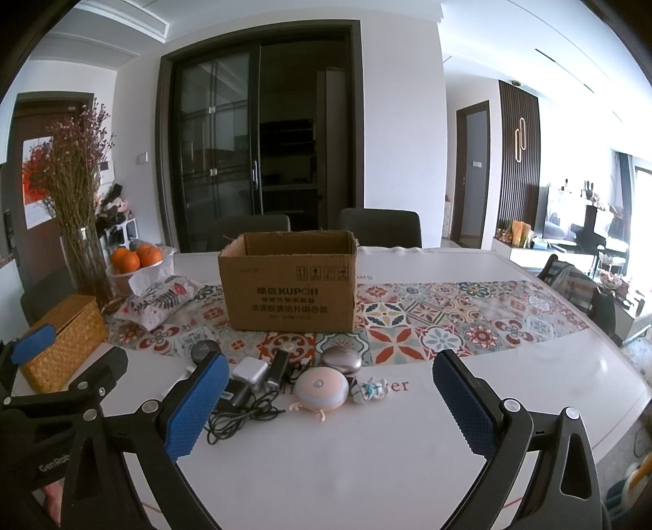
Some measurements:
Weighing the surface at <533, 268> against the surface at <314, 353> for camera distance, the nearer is the surface at <314, 353>.
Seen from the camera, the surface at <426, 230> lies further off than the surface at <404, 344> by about 4.2 ft.
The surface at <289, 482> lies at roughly 0.7 ft from the camera.
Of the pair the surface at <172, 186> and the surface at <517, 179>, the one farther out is the surface at <517, 179>.
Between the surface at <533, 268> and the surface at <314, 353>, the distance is 9.6 ft.
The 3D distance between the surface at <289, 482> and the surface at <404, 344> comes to 1.0 ft.
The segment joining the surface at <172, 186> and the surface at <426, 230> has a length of 6.5 ft.
